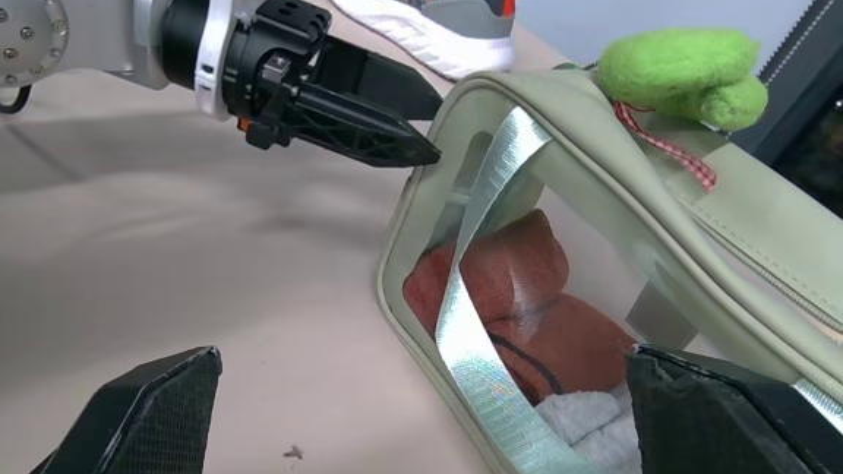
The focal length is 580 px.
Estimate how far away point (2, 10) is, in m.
0.216
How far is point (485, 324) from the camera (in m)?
0.270
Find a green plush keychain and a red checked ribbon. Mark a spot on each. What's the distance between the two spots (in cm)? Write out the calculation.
Green plush keychain: at (691, 73), depth: about 22.4 cm
Red checked ribbon: at (698, 168), depth: about 26.1 cm
Difference across the image: about 3.7 cm
Depth difference = 26.1 - 22.4 = 3.7 cm
Total distance = sqrt(difference across the image^2 + depth difference^2) = sqrt(3.7^2 + 3.7^2) = 5.2 cm
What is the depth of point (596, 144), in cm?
21.6
